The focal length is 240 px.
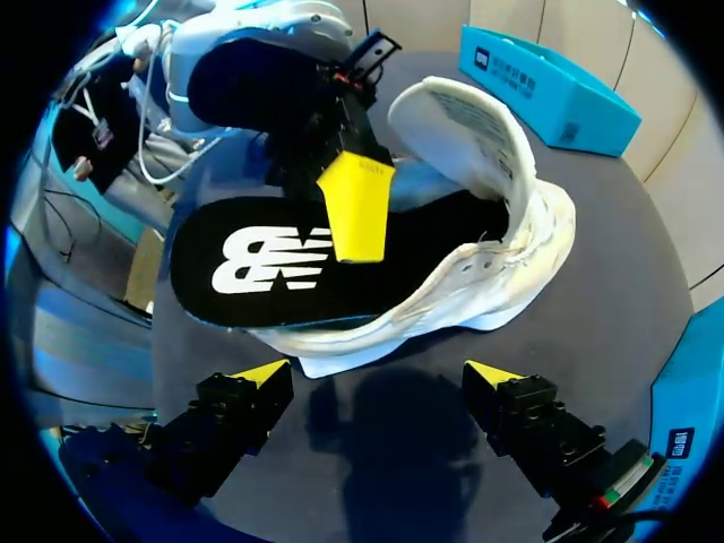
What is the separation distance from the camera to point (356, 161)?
0.274 ft

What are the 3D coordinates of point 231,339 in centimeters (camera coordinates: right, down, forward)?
(-14.5, 6.1, 19.8)

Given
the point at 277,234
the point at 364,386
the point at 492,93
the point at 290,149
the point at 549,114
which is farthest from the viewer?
the point at 492,93

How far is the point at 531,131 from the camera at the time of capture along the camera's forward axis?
294 millimetres

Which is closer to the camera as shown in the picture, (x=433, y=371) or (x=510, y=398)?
(x=510, y=398)

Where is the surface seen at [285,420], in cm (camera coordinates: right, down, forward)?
(-8.0, 12.3, 16.8)

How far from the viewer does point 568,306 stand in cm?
18.5

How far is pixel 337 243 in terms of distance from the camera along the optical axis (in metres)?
0.09

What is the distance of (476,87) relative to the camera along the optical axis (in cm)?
36.4

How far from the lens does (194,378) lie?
18.3 centimetres

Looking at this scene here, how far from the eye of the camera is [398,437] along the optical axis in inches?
6.27

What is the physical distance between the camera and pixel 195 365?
188 mm

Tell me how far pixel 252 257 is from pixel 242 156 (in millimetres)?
352

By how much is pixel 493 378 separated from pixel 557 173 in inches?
13.39

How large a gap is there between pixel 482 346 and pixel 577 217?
0.22 metres

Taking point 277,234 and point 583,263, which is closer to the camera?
point 277,234

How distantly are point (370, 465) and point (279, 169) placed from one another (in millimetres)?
229

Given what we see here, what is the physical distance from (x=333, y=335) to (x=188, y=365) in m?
0.22

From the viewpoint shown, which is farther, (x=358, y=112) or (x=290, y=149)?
(x=290, y=149)

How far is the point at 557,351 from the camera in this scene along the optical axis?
17.1 centimetres

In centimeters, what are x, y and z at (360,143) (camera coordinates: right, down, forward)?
(-0.7, -5.6, 8.6)

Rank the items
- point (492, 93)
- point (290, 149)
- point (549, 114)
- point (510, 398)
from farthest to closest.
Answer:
1. point (492, 93)
2. point (549, 114)
3. point (290, 149)
4. point (510, 398)
